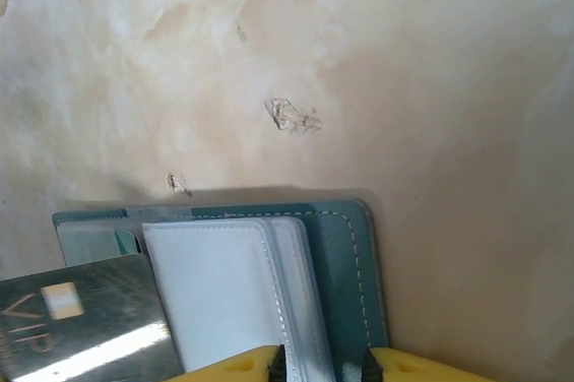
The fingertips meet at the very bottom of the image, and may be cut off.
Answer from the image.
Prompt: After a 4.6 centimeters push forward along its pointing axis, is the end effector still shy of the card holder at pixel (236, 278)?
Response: no

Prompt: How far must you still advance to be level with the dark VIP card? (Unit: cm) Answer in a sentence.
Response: Along the tool axis, the dark VIP card sits beyond the tool tip by 2.6 centimeters.

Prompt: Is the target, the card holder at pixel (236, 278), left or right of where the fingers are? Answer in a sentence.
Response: Measured against the claw, the card holder at pixel (236, 278) lies left.

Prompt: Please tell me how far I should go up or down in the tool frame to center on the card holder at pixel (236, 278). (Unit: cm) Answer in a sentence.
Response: Viewed through the wrist-mounted camera, the card holder at pixel (236, 278) is displaced vertically from the gripper's boresight by 1.1 centimeters up.

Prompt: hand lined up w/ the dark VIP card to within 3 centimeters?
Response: no

